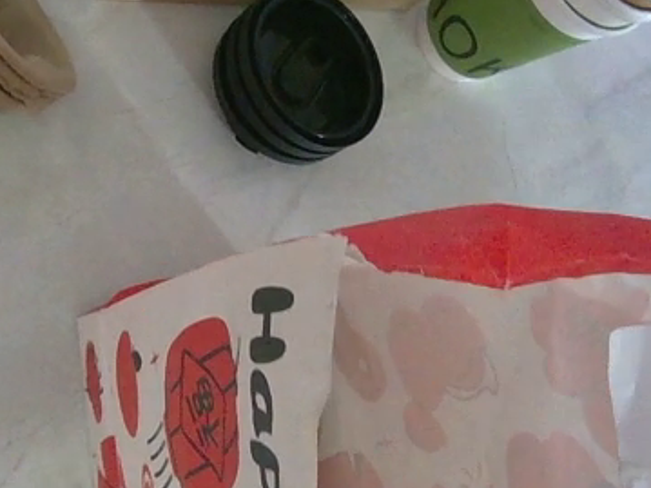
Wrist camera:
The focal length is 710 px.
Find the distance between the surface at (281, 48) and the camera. The distance from the camera to the surface at (281, 48) is 38.3 centimetres.
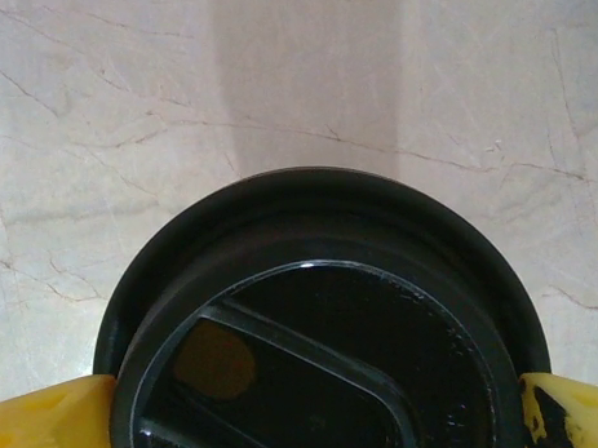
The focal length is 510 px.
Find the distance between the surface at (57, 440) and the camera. The distance from the camera to the surface at (57, 440) is 7.3 centimetres.
